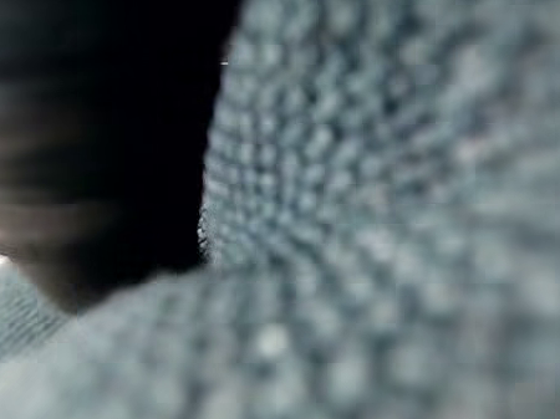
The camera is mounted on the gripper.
[request] If you stretched a string from the spot located at 478,198 straight to the spot at pixel 284,338, how long would it be? In m, please. Digits only.
[reply] 0.012
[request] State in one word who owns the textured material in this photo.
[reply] Unknown
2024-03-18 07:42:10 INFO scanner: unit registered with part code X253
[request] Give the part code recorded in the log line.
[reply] X253
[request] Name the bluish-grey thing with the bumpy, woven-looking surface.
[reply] Textured fabric, possibly a towel
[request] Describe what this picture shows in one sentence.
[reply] A blurry close-up shows folded, bumpy blue-grey material that looks like fabric, next to a dark area with a blurred brownish shape at the left.
